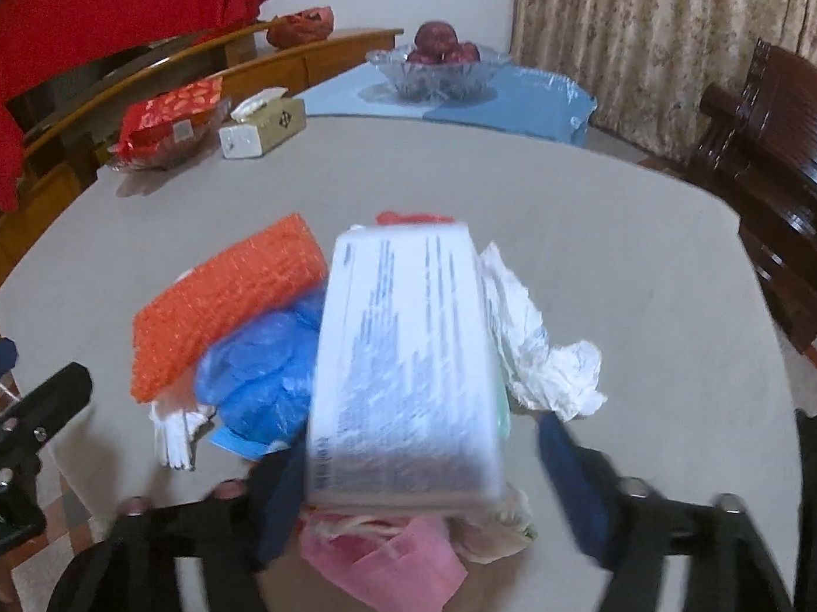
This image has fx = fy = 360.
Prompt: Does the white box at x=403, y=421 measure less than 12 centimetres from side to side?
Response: yes

